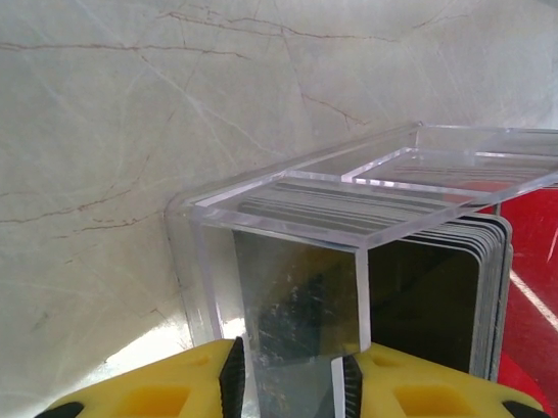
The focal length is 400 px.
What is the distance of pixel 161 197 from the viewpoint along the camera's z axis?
9.3 centimetres

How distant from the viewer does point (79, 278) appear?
0.087 m

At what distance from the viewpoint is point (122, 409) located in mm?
63

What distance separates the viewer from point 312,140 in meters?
0.115

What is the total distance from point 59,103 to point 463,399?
8.8 centimetres

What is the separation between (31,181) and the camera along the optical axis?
3.04 inches

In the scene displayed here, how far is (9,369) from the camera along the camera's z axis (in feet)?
0.273

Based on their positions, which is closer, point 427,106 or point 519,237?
point 519,237

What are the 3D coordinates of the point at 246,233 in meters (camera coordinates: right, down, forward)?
(-0.007, 0.005, 0.089)

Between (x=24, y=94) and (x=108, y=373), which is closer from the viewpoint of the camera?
(x=24, y=94)

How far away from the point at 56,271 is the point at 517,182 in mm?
101

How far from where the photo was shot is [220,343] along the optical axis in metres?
0.085

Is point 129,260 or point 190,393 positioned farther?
point 129,260

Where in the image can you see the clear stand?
(304, 192)

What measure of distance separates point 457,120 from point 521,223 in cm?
6.9

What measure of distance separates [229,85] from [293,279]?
0.158 feet

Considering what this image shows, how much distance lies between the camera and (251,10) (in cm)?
9.5

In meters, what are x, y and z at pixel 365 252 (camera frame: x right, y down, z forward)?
(0.015, 0.008, 0.071)
